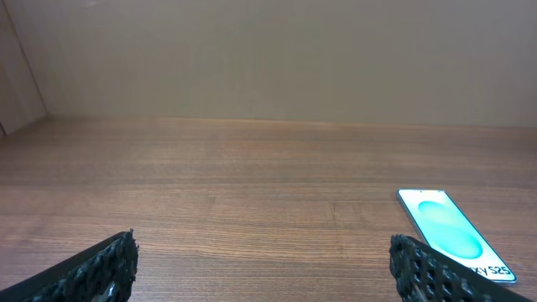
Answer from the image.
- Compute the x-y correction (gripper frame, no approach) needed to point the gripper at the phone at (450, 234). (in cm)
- 21.7cm right, 15.9cm down
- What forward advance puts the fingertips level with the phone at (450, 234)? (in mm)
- 176mm
